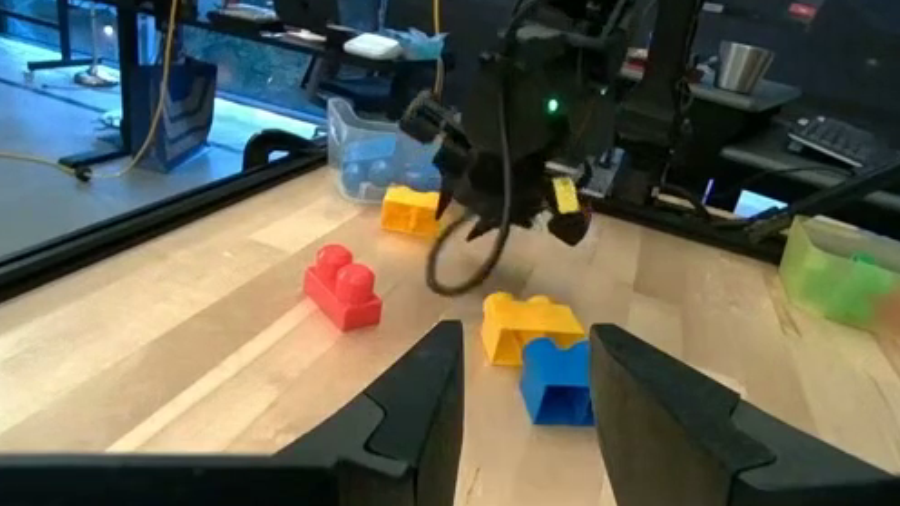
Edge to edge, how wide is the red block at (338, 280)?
4.5 cm
